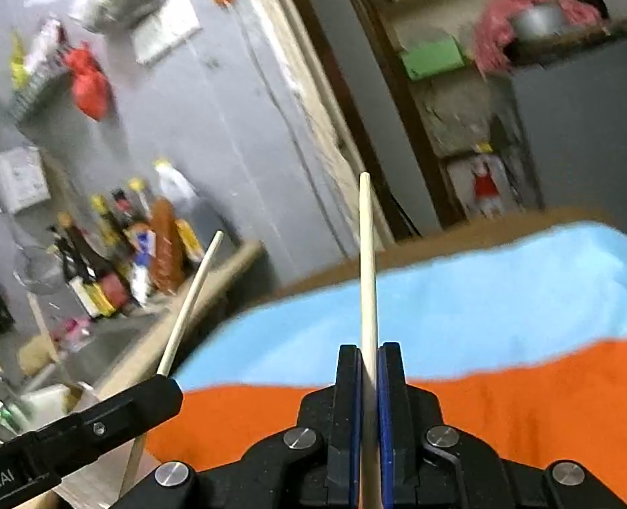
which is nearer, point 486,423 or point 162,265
point 486,423
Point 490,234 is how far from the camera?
41.8 centimetres
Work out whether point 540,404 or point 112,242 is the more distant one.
point 112,242
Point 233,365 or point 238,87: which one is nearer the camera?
point 233,365
